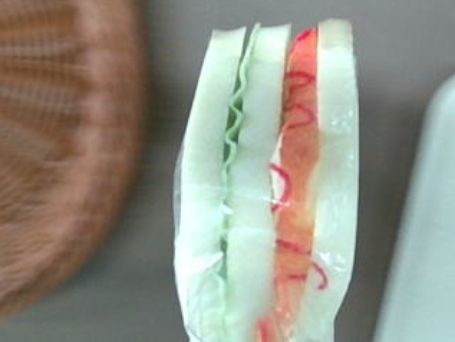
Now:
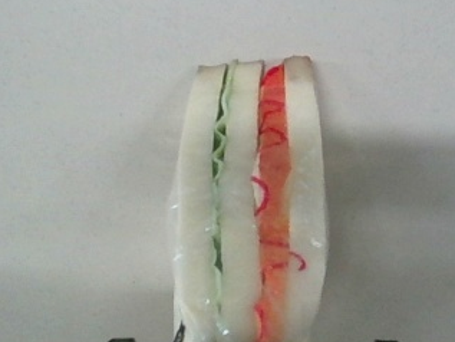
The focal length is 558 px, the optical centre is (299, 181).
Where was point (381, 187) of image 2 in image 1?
out of view
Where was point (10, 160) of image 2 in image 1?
out of view
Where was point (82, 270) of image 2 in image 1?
out of view
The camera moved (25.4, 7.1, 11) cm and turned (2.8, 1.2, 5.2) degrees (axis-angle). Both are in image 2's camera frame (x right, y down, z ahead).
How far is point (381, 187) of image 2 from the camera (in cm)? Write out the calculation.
Match in image 1: out of view, so can't triangulate
Depth by eye ≈ 23.9 cm
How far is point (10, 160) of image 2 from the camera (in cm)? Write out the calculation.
Match in image 1: out of view, so can't triangulate
Depth by eye ≈ 23.0 cm
